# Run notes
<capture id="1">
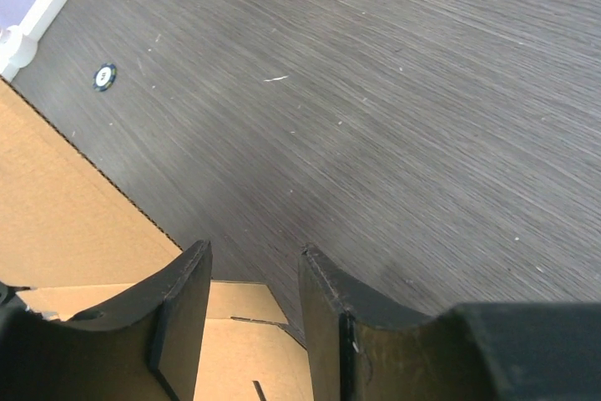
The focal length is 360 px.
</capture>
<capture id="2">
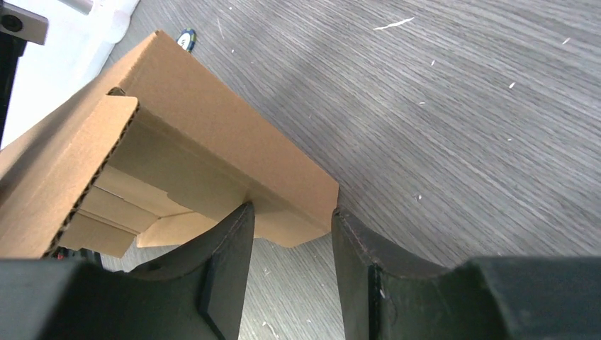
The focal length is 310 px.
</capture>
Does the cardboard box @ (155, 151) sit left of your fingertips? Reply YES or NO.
YES.
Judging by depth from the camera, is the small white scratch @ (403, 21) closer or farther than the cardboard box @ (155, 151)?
Farther.
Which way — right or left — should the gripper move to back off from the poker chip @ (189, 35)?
Right.
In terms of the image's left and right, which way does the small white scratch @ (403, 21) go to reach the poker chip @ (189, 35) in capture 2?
Left.
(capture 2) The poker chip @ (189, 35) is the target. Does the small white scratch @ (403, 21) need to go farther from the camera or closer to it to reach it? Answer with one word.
Farther.
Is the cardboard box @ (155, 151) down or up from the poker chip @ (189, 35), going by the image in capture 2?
Down.
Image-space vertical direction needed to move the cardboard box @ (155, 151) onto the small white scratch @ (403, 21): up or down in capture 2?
Up.
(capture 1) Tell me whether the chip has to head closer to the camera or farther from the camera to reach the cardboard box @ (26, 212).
Closer.
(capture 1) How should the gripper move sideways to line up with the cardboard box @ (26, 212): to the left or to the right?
Left.
